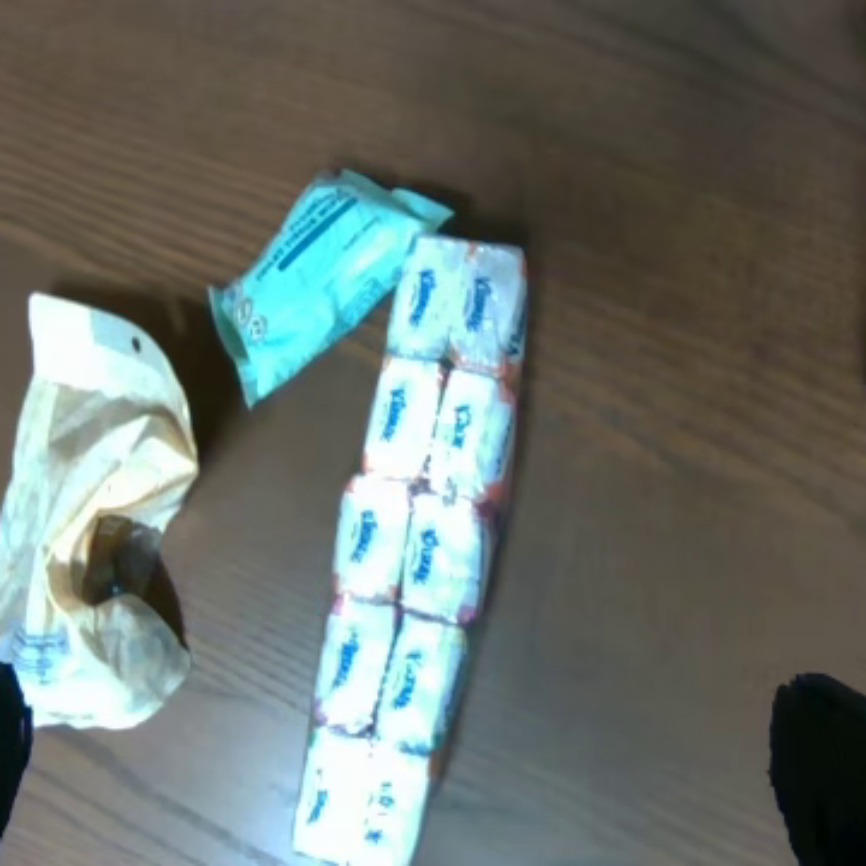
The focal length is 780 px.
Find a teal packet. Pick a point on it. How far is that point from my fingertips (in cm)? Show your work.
Where the fingertips would meet: pixel (388, 710), depth ≈ 9.5 cm
Teal packet: pixel (325, 273), depth ≈ 37.1 cm
Ahead = object depth - fingertip depth = 37.1 - 9.5 = 27.6 cm
Right of the fingertips ≈ -3.3 cm
Down from the fingertips ≈ -11.0 cm
Distance = √(ahead² + right² + down²) = √(27.6² + (-3.3)² + (-11.0)²) = 29.9 cm
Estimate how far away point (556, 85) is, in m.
0.415
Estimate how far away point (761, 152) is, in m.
0.401
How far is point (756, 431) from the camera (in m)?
0.388
